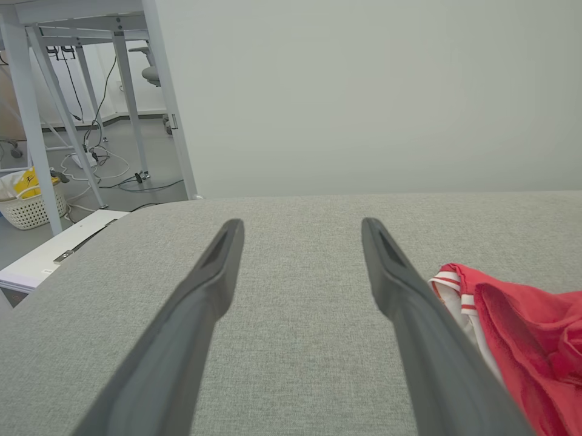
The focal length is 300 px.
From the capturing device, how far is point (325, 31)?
57.1cm

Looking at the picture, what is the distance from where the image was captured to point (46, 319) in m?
0.301

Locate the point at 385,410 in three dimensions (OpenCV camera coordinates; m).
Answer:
(0.065, 0.133, 0.206)

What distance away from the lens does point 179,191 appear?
4.956 ft

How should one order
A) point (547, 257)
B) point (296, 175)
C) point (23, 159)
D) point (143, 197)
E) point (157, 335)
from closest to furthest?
point (157, 335) → point (547, 257) → point (296, 175) → point (143, 197) → point (23, 159)

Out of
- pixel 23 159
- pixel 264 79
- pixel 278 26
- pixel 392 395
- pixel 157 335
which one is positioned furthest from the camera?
pixel 23 159

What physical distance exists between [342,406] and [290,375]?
0.143 feet

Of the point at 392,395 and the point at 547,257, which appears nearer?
the point at 392,395

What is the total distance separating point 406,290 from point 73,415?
0.267 metres

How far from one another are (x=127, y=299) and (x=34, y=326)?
0.093 m

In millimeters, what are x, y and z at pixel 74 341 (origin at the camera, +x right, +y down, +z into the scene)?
(-199, 114, 271)

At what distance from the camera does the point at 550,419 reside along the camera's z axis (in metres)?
0.165

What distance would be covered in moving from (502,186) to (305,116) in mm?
492

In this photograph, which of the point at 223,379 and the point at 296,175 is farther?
the point at 296,175

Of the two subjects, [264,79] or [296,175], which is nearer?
[264,79]

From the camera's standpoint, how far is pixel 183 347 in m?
0.064

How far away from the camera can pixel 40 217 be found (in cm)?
127.5

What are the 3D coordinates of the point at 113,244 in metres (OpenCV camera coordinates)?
(-0.252, 0.037, 0.420)

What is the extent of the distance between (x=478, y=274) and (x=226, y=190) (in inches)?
25.52

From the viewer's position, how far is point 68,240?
31.59 inches

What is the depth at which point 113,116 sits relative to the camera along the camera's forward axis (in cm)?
272.9

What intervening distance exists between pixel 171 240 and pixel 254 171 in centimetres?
38.5

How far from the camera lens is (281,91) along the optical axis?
0.640m
